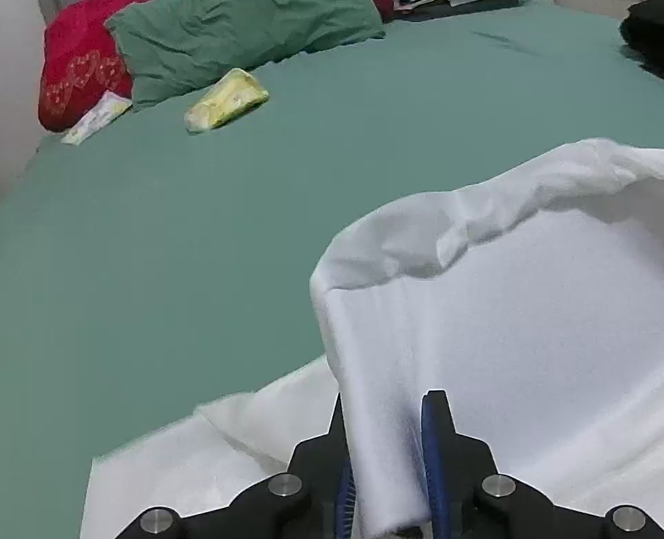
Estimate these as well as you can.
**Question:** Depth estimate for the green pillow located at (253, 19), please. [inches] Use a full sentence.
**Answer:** From the viewpoint of this photo, the green pillow located at (253, 19) is 31.2 inches away.

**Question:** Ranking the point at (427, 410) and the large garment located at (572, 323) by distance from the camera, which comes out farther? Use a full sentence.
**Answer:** Of the point at (427, 410) and the large garment located at (572, 323), the more remote from the camera is the large garment located at (572, 323).

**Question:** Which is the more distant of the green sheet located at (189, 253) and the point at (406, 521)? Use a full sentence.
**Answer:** Of the green sheet located at (189, 253) and the point at (406, 521), the camera is farther from the green sheet located at (189, 253).

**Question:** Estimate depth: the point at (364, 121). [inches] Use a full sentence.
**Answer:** The point at (364, 121) appears at a camera distance of 16.4 inches.

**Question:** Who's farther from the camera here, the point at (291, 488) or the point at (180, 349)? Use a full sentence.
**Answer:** In terms of distance to the camera, between the point at (291, 488) and the point at (180, 349) the larger belongs to the point at (180, 349).

